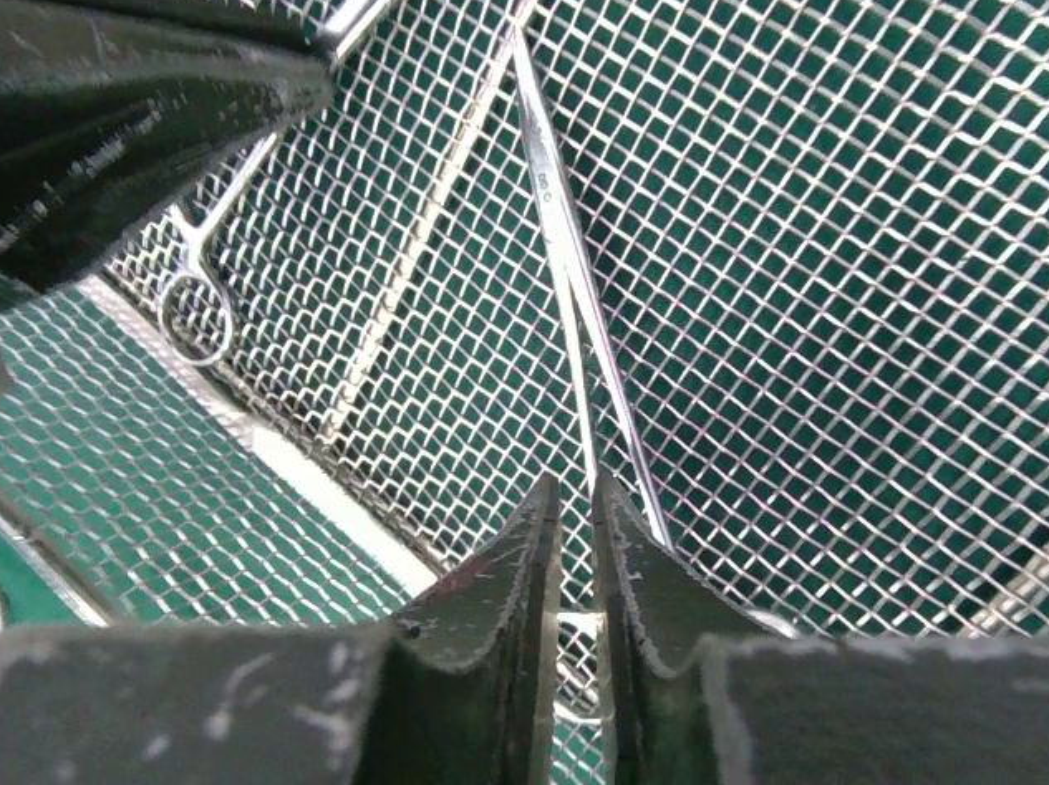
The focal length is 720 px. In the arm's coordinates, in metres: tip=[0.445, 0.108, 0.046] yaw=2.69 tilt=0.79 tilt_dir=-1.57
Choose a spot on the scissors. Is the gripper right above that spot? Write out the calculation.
Scissors: at (350, 24)
Spot straight below the gripper: (614, 467)
Gap right in the picture ≈ -0.067 m
Gap up in the picture ≈ 0.103 m
Picture right, in the arm's axes = (cos(yaw), sin(yaw)) = (cos(2.69), sin(2.69)) = (-0.900, 0.436)
Picture up, in the arm's axes = (-sin(yaw), cos(yaw)) = (-0.436, -0.900)
Move = gap right × picture right + gap up × picture up = -0.067 × (-0.900, 0.436) + 0.103 × (-0.436, -0.900) = (0.015, -0.122) m
Goal = tip + move = (0.445, 0.108) + (0.015, -0.122) = (0.460, -0.014) m
Distance to move = √(0.015² + (-0.122)²) = 0.123 m
Lined up (within 0.02 m)? 0.123 ≥ 0.02, so no
